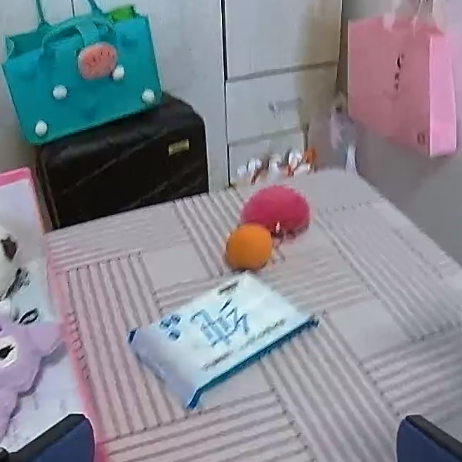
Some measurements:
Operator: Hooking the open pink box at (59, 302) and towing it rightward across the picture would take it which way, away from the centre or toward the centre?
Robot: toward the centre
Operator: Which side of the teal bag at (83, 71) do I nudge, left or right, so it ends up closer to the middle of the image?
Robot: left
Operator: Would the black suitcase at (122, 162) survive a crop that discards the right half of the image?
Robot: yes
